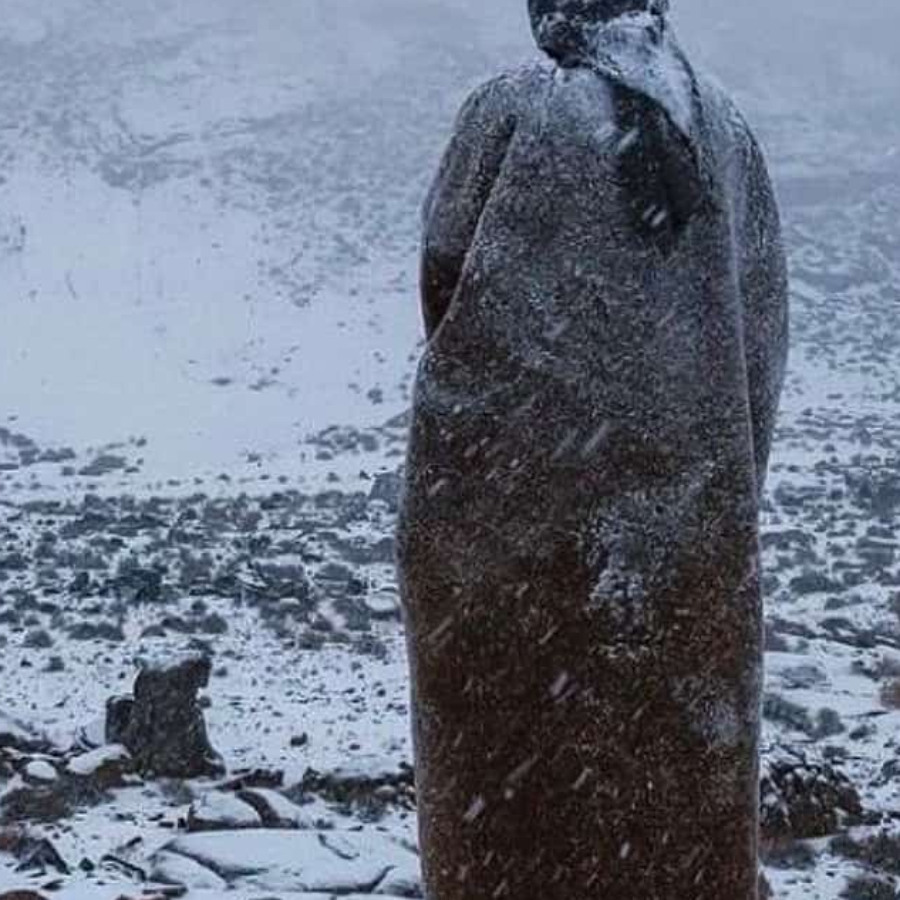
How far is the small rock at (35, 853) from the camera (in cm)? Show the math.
Edge pixels: (9, 852), (64, 860)
True size ≈ 21.2 cm
Apparent size = √((64 - 9)² + (860 - 852)²) = 56 px
Focal length ≈ 1330 px
Distance from the camera = focal length · true size / apparent size = 1330 · 21.2 / 56 = 503.5 cm
